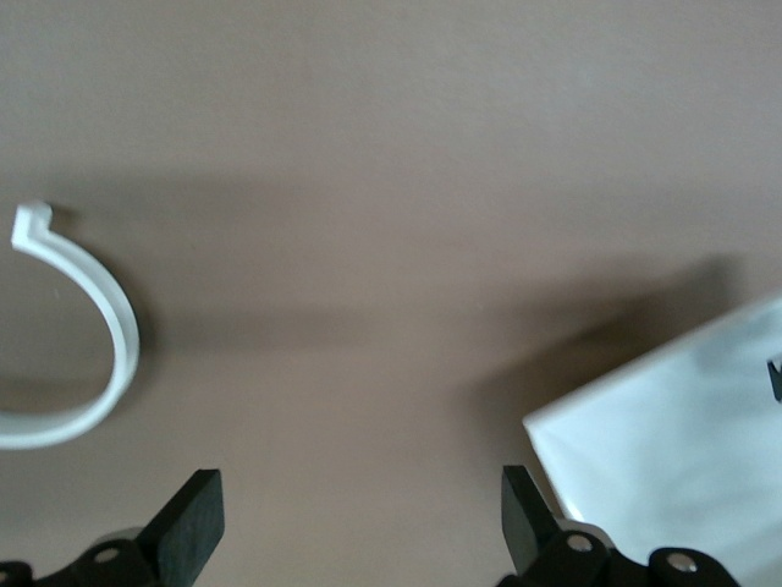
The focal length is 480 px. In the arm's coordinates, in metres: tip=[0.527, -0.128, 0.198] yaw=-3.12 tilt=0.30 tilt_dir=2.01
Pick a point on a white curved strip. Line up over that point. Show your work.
White curved strip: at (116, 330)
Spot straight below the gripper: (345, 286)
Gap right in the image ≈ -0.158 m
Gap up in the image ≈ -0.015 m
Image right, in the arm's axes = (cos(yaw), sin(yaw)) = (cos(-3.12), sin(-3.12)) = (-1.000, -0.022)
Image up, in the arm's axes = (-sin(yaw), cos(yaw)) = (0.022, -1.000)
Move = gap right × image right + gap up × image up = -0.158 × (-1.000, -0.022) + (-0.015) × (0.022, -1.000) = (0.158, 0.018) m
New position = tip + move = (0.527, -0.128) + (0.158, 0.018) = (0.685, -0.110) m
Distance to move = √(0.158² + 0.018²) = 0.159 m
Lined up before moving (within 0.02 m)? 0.159 ≥ 0.02, so no
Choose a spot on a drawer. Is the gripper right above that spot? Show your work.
Drawer: at (660, 440)
Spot straight below the gripper: (345, 286)
Gap right in the image ≈ 0.243 m
Gap up in the image ≈ -0.128 m
Image right, in the arm's axes = (cos(yaw), sin(yaw)) = (cos(-3.12), sin(-3.12)) = (-1.000, -0.022)
Image up, in the arm's axes = (-sin(yaw), cos(yaw)) = (0.022, -1.000)
Move = gap right × image right + gap up × image up = 0.243 × (-1.000, -0.022) + (-0.128) × (0.022, -1.000) = (-0.246, 0.123) m
New position = tip + move = (0.527, -0.128) + (-0.246, 0.123) = (0.281, -0.005) m
Distance to move = √((-0.246)² + 0.123²) = 0.275 m
Lined up (within 0.02 m)? 0.275 ≥ 0.02, so no
